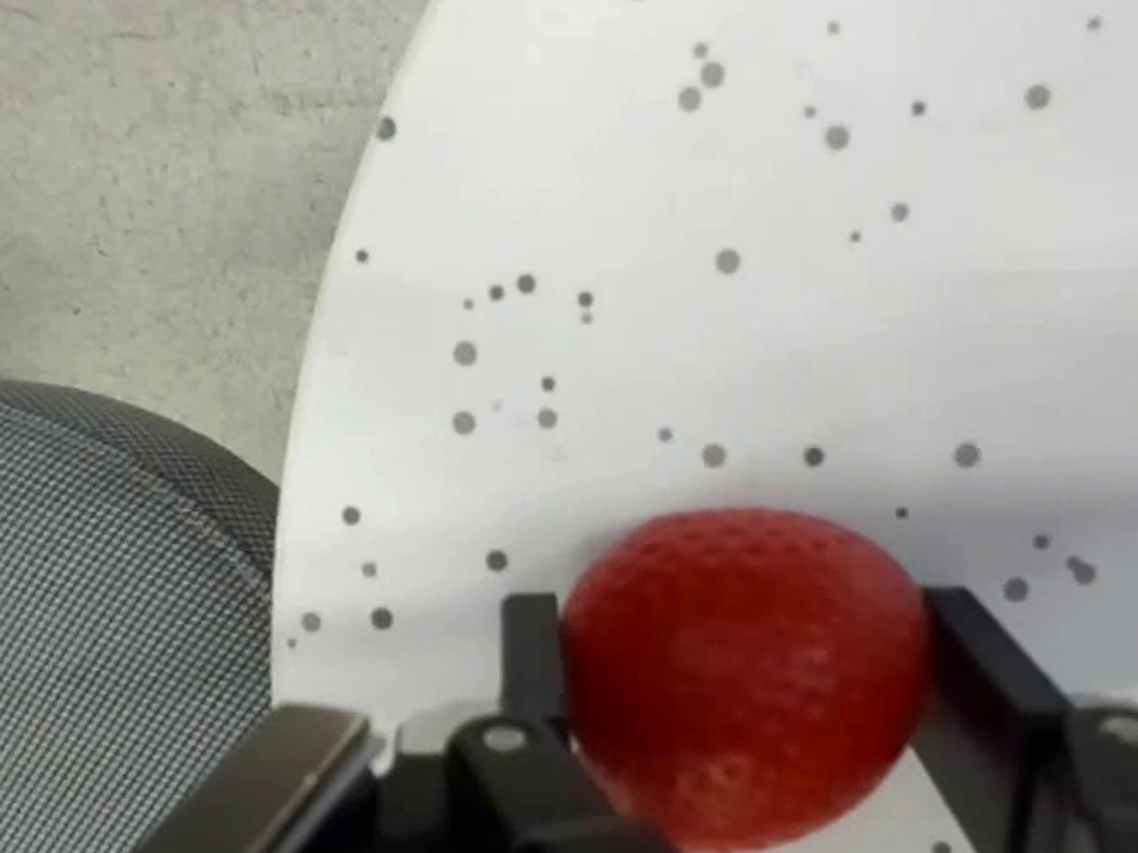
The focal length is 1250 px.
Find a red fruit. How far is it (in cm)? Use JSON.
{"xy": [740, 617], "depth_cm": 14.6}
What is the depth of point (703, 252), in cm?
16.1
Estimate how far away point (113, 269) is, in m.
0.761
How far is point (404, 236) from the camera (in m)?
0.168
